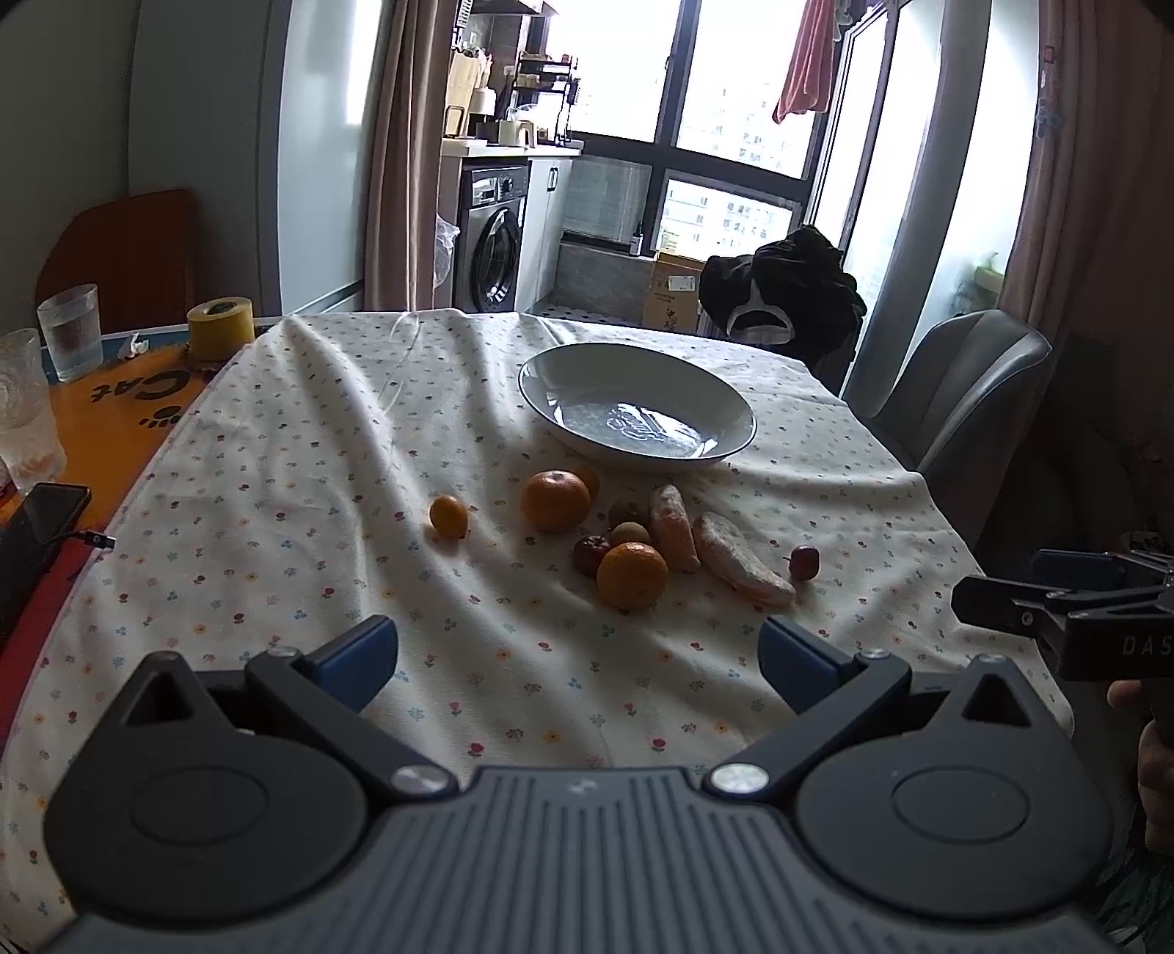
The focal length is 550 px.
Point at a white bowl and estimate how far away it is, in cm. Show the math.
Position in the image: (637, 409)
Endpoints: (518, 382), (754, 434)
Size in the image = sqrt((754 - 518)^2 + (434 - 382)^2) = 242 px
Physical size ≈ 20.3 cm
Depth = focal length * physical size / size in the image = 550 * 20.3 / 242 = 46.1 cm
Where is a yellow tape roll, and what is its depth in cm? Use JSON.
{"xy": [221, 329], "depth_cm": 48.1}
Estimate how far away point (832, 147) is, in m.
2.075
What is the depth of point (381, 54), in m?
0.906
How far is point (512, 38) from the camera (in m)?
2.155
